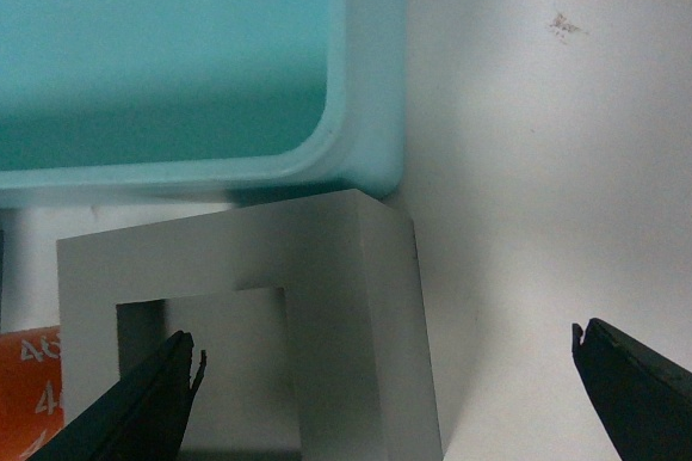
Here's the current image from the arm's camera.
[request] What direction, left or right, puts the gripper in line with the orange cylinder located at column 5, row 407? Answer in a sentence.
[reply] To bring the tool in line with the orange cylinder located at column 5, row 407, nudge it left.
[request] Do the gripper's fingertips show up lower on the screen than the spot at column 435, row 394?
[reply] No.
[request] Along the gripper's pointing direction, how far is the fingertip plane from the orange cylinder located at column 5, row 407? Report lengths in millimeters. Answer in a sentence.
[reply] The along-axis distance from the fingertips to the orange cylinder located at column 5, row 407 works out to 21 millimeters.
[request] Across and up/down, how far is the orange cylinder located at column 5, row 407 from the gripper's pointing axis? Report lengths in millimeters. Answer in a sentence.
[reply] In gripper coordinates, pointing the fingers straight at the orange cylinder located at column 5, row 407 calls for a shift of 106 millimeters left and 49 millimeters down.
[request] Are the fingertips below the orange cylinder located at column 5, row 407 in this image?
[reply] No.
